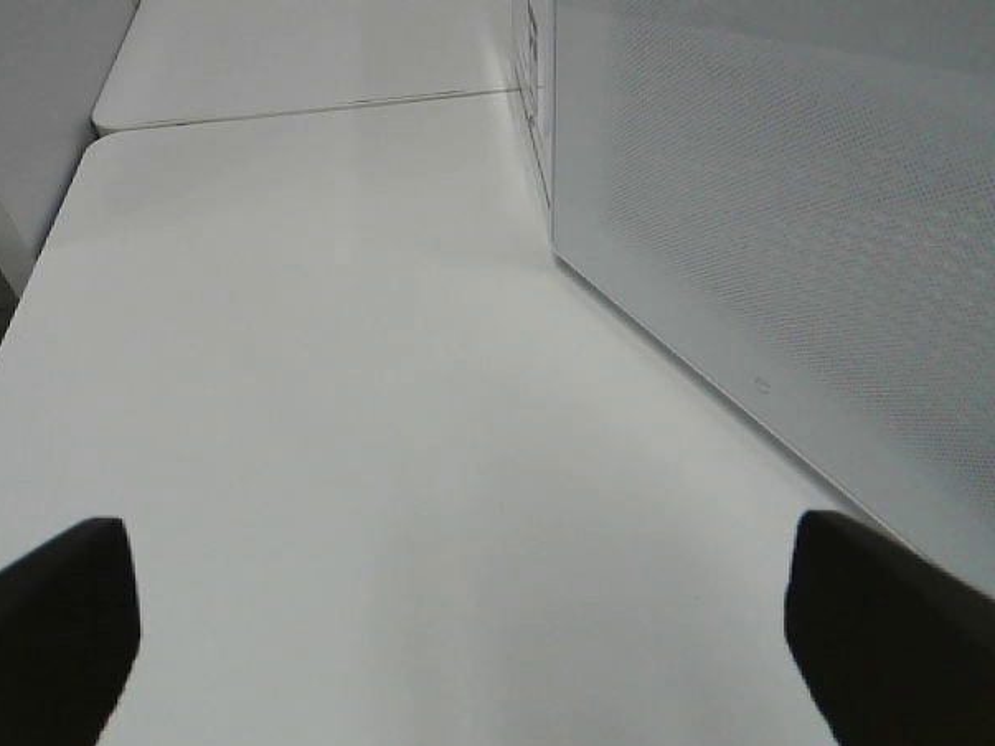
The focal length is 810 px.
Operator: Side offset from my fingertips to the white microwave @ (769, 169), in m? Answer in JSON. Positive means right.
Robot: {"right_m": 0.131}
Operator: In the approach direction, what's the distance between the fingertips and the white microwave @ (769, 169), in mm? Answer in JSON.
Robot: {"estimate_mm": 243}
